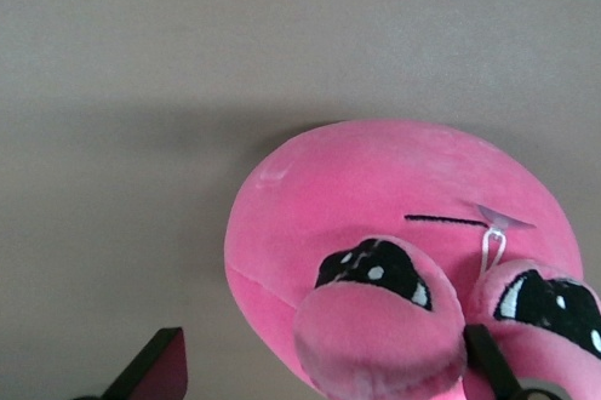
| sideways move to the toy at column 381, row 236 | 20 millimeters to the right |
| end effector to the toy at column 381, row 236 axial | 5 millimeters |
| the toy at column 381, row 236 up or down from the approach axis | up |
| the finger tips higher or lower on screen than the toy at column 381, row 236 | lower |
